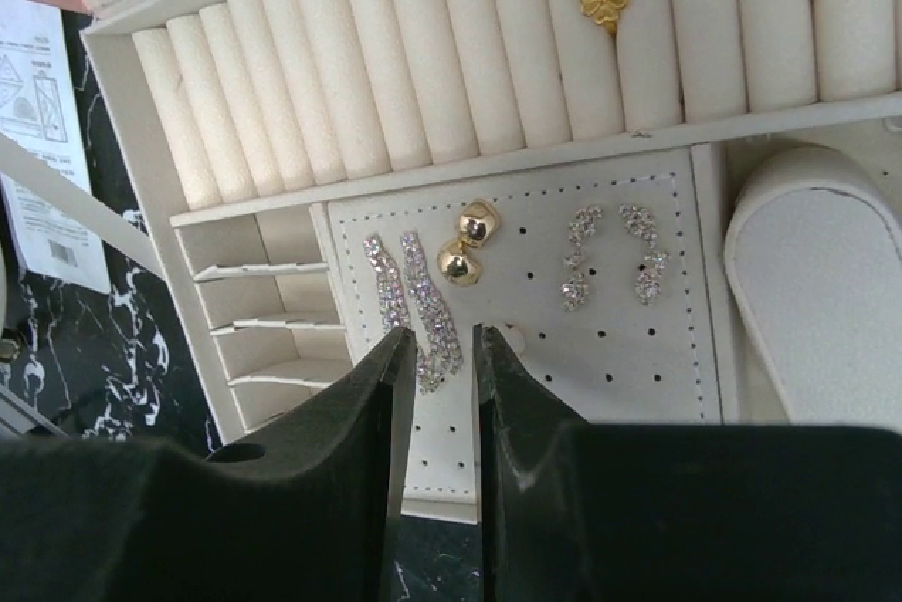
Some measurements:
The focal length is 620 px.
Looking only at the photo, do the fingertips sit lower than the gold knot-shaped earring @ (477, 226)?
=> Yes.
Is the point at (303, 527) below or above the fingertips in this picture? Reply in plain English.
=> In the picture, the point at (303, 527) is below the fingertips.
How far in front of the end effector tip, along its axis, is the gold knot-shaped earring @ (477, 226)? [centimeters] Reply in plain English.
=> Close to 2.7 cm.
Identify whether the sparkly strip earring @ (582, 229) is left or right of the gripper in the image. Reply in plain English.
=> Looks like right.
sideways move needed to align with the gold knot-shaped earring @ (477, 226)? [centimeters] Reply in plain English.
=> 1.0 cm right.
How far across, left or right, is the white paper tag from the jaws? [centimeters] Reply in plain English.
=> I'd say 23.1 cm left.
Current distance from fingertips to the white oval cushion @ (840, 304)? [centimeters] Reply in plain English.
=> Estimated at 8.6 cm.
